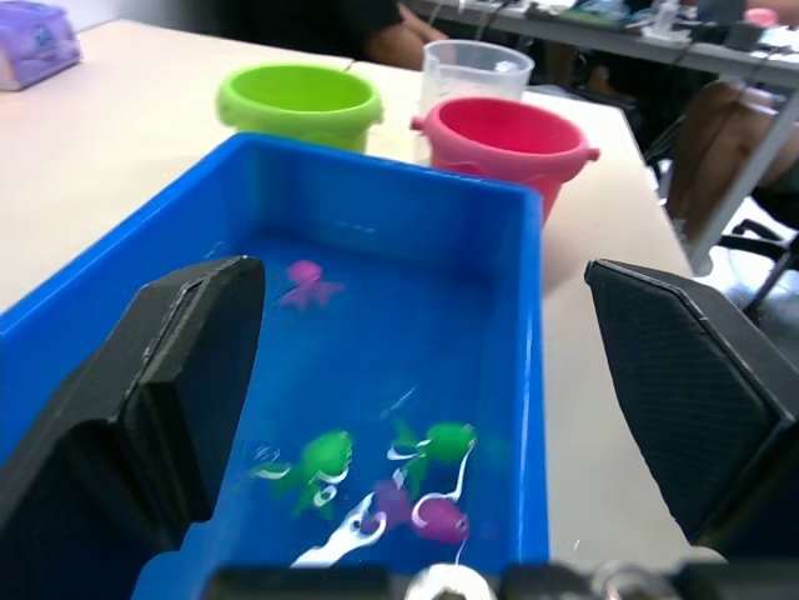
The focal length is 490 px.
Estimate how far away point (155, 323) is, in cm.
6.4
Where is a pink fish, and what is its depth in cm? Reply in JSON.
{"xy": [303, 274], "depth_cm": 31.2}
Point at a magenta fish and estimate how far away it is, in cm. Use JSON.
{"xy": [437, 519], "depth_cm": 18.7}
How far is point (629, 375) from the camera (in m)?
0.084
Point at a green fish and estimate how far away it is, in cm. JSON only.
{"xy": [326, 459], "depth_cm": 19.8}
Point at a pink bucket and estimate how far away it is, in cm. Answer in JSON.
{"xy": [519, 134], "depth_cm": 38.1}
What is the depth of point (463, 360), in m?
0.265
